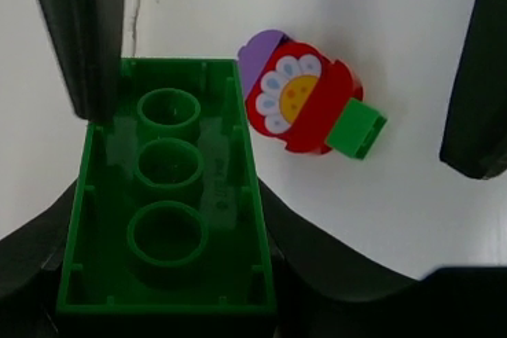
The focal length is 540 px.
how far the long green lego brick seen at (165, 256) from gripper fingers approx. 0.059 m
